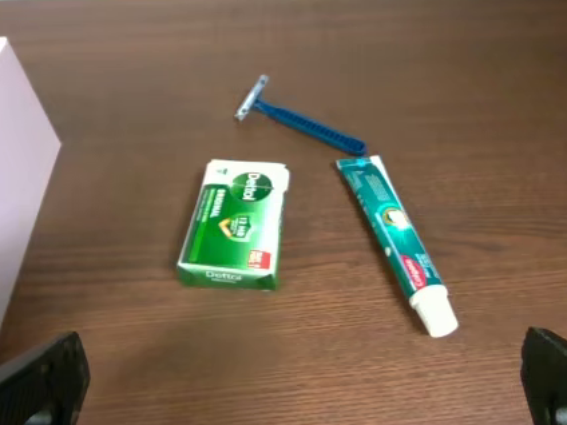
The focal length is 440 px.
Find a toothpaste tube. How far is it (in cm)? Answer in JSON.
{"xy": [364, 171], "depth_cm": 32.1}
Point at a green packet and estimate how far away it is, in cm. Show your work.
Location: (230, 251)
Edges: (192, 220), (280, 229)
Apparent size = √((280 − 192)² + (229 − 220)²) = 88 px
Real size ≈ 5.5 cm
Depth = focal length × real size / apparent size = 440 × 5.5 / 88 = 27.5 cm
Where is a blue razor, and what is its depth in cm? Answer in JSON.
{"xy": [345, 143], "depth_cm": 34.5}
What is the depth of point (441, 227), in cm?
30.1
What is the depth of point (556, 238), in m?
0.297
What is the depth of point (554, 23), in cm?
50.6
